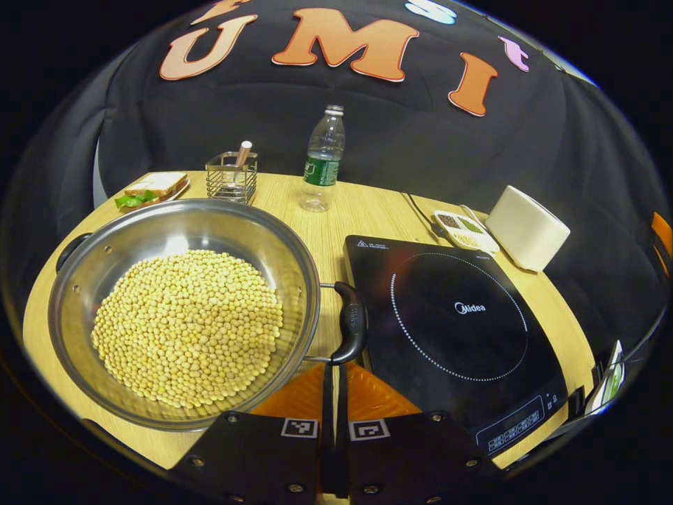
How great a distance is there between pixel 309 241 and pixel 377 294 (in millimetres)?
163

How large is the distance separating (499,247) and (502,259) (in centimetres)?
6.2

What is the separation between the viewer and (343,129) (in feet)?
1.084

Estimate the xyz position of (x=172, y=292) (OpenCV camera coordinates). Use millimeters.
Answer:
(-179, 49, 193)

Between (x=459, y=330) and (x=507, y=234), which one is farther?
(x=507, y=234)

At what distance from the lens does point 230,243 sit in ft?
0.819

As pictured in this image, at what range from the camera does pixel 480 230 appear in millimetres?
465

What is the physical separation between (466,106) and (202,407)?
87.7 centimetres

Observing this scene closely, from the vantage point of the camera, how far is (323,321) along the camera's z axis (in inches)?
9.04

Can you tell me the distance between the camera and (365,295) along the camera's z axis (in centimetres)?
20.6

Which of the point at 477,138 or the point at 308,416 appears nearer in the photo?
the point at 308,416

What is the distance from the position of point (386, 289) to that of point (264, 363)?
0.139 m

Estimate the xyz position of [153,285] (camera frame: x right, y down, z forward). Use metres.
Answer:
(-0.208, 0.042, 0.189)

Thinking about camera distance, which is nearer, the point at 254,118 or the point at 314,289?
the point at 314,289

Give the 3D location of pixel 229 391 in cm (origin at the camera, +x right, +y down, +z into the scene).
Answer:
(-8.4, 12.3, 12.9)

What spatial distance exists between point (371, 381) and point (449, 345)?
0.352 ft

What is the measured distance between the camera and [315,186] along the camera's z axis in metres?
0.372

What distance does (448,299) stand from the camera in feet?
0.713

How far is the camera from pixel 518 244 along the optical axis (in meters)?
0.390

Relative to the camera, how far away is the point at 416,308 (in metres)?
0.201

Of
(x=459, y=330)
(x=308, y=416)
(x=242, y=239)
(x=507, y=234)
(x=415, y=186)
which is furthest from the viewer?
(x=415, y=186)

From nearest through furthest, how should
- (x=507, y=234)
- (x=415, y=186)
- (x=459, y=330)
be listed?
(x=459, y=330) < (x=507, y=234) < (x=415, y=186)

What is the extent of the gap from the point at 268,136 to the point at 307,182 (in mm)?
297
